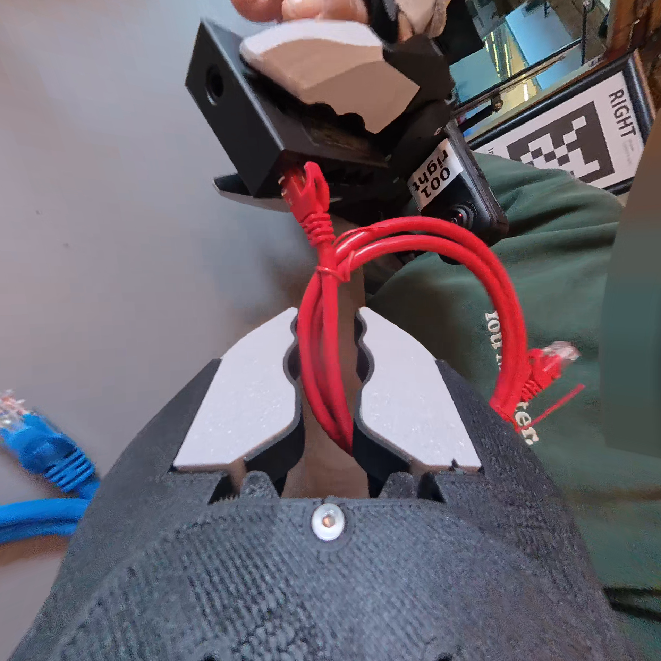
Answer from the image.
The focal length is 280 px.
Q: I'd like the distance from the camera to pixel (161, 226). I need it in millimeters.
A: It's about 159 millimeters away.
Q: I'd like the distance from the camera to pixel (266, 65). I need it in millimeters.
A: It's about 95 millimeters away.
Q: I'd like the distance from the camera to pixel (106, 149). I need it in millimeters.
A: It's about 146 millimeters away.
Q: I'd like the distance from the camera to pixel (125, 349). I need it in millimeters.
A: It's about 130 millimeters away.
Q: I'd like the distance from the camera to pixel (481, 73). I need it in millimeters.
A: It's about 4296 millimeters away.
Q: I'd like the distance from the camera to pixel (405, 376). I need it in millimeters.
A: It's about 88 millimeters away.
